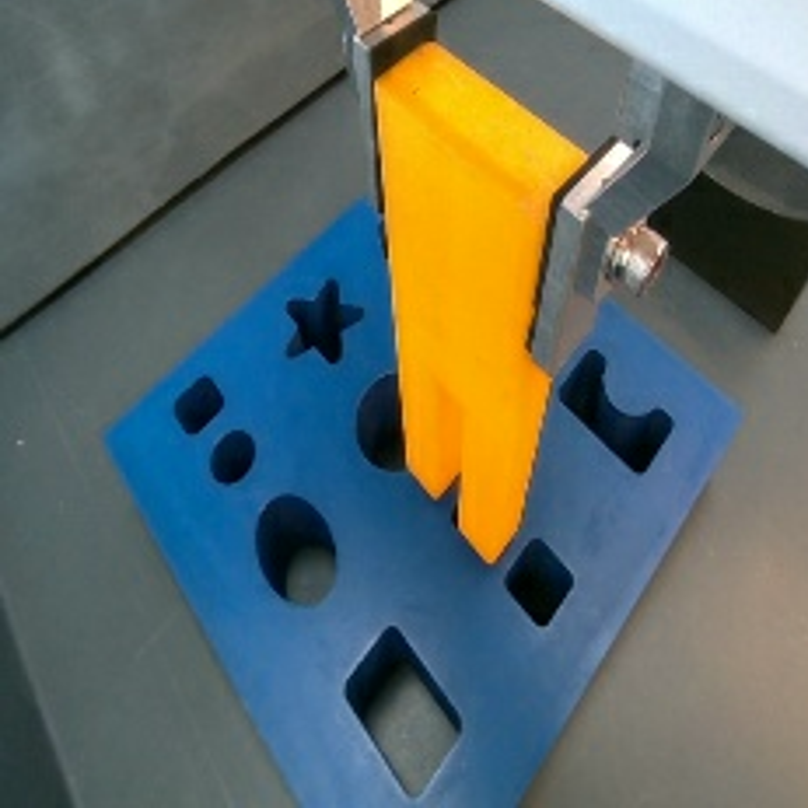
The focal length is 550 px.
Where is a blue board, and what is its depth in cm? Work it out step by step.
Pixel: (271, 442)
Endpoints: (165, 381), (611, 644)
Span in the image = √((611 − 165)² + (644 − 381)²) = 518 px
Physical span ≈ 23.7 cm
Depth = focal length × physical span ÷ span in the image = 550 × 23.7 ÷ 518 = 25.2 cm
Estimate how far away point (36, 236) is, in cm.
37.4
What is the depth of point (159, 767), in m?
0.254
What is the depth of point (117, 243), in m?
0.401
